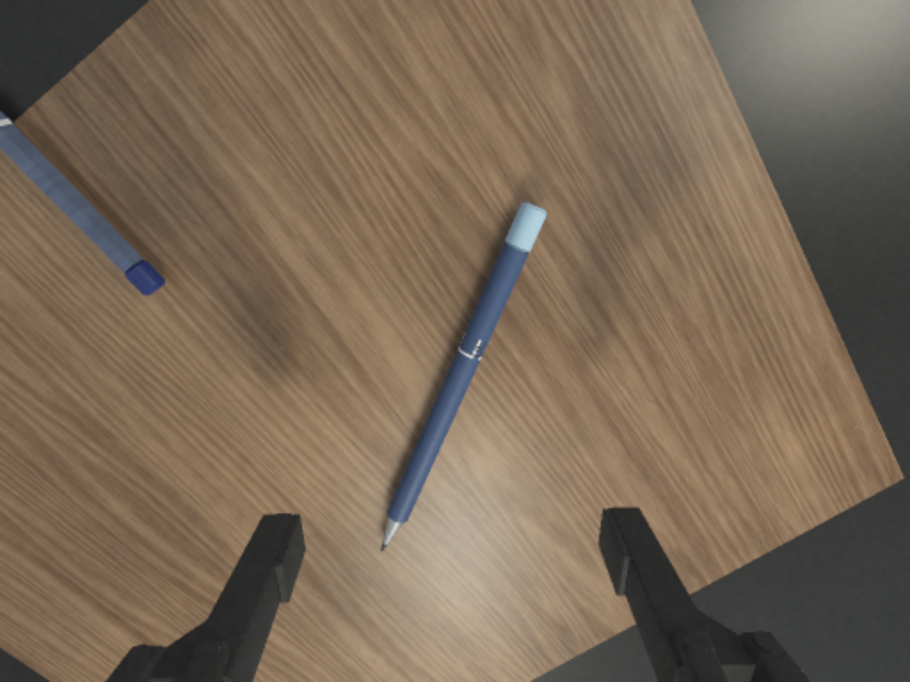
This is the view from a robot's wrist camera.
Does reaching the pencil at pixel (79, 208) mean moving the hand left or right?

left

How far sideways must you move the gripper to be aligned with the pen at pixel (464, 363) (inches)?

right 0.2

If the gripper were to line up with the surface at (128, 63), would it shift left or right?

left

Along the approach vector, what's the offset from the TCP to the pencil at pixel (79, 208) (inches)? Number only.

1.4

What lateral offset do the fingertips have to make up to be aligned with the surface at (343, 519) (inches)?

left 1.7

